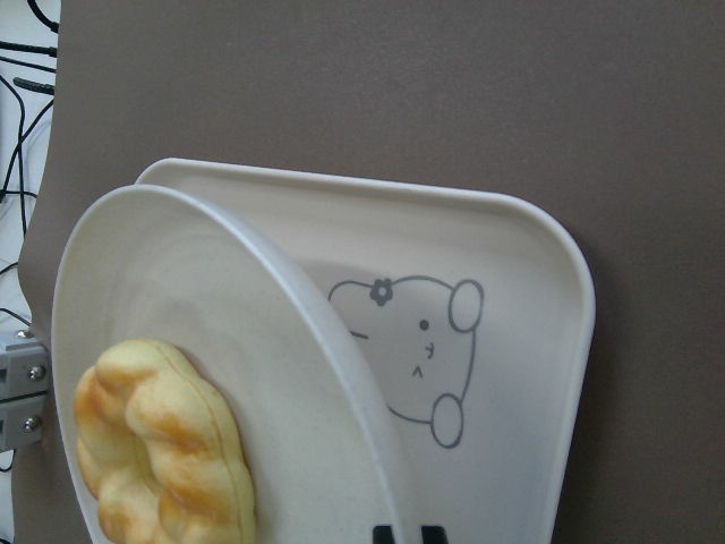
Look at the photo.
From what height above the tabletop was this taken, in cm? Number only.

17

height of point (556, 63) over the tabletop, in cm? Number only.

0

